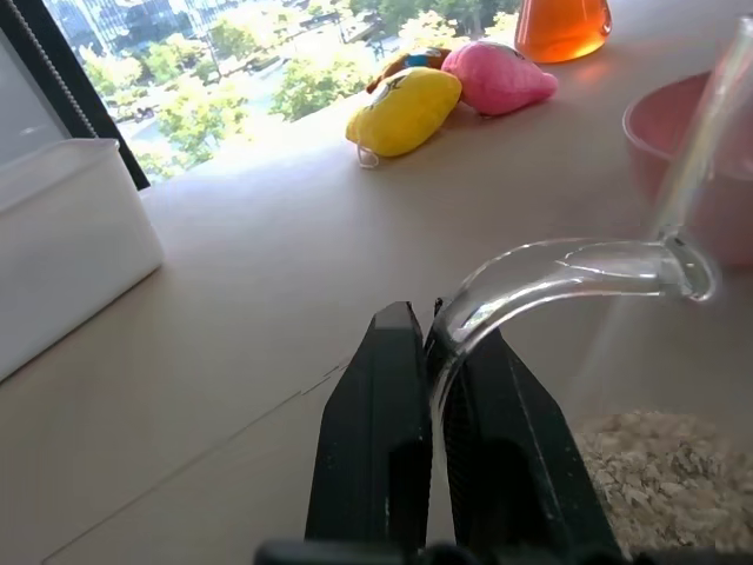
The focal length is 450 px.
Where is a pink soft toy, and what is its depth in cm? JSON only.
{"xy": [500, 77], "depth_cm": 36.2}
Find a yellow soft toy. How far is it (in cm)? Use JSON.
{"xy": [406, 108], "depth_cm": 35.9}
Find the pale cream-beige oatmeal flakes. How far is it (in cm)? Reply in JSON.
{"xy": [659, 477], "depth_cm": 12.4}
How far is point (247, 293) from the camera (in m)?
0.28
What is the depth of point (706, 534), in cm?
11.0
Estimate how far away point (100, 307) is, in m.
0.30
